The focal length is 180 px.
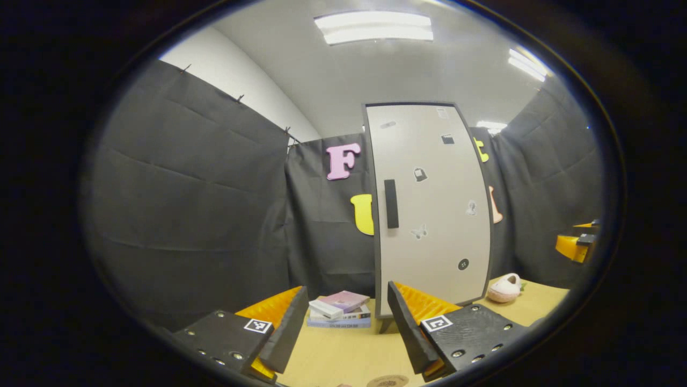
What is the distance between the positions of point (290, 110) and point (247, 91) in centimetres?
86.0

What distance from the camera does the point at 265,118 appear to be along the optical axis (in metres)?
1.12

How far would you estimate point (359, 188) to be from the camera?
1144 mm

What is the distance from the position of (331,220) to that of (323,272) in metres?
0.39

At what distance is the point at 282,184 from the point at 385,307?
44.42 inches

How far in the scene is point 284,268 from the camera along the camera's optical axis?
1019 millimetres

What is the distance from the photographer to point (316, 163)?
130.2 centimetres

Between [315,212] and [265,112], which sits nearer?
[315,212]

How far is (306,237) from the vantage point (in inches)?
43.03

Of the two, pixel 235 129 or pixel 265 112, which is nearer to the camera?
pixel 235 129

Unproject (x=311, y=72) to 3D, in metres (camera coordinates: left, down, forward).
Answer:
(0.377, -1.729, 1.597)

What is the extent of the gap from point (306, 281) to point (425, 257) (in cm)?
88.0

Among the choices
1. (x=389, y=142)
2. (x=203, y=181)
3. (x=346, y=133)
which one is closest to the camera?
(x=389, y=142)

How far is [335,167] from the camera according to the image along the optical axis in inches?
49.48

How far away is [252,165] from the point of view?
96.4cm

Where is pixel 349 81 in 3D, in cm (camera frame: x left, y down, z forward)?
(-9.5, -168.8, 178.2)

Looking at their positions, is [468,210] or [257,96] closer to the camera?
[468,210]

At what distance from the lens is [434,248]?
0.42 m

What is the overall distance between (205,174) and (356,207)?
90.7 centimetres

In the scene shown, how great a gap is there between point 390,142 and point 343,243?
0.75 m

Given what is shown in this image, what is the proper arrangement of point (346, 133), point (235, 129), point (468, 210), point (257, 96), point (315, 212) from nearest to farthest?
point (468, 210) → point (235, 129) → point (315, 212) → point (257, 96) → point (346, 133)

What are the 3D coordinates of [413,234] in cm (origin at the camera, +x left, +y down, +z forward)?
(-19.9, 12.5, 44.0)

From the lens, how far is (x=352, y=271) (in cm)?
94.5
